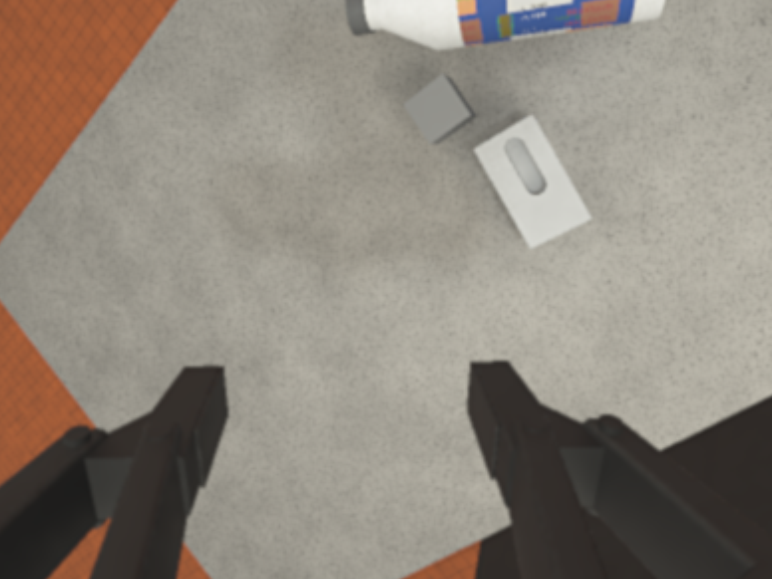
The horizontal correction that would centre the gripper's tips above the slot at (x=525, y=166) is 0.05 m.
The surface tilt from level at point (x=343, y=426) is 0 deg.
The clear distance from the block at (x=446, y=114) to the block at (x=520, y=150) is 0.02 m.
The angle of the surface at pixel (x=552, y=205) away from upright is 90 deg.
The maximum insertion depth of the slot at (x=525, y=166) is 0.01 m.
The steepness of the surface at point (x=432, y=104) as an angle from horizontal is 0 deg.
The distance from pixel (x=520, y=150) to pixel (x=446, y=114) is 0.06 m.
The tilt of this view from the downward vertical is 23 deg.
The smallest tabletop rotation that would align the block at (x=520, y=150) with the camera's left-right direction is 59 deg.
